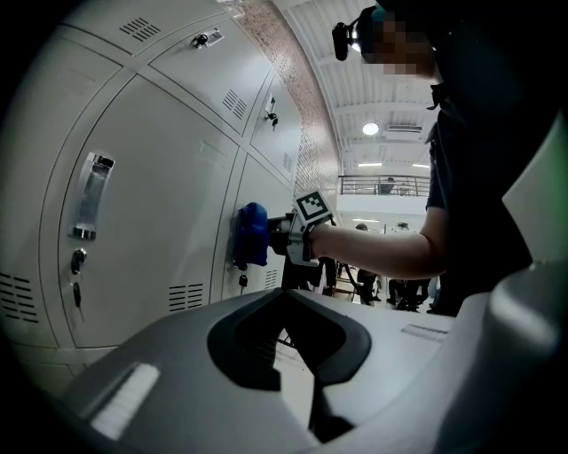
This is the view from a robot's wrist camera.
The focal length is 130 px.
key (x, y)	(x=243, y=281)
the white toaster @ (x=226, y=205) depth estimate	not in this picture
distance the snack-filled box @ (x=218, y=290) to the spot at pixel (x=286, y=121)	can't see any snack-filled box
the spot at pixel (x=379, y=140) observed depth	359 cm
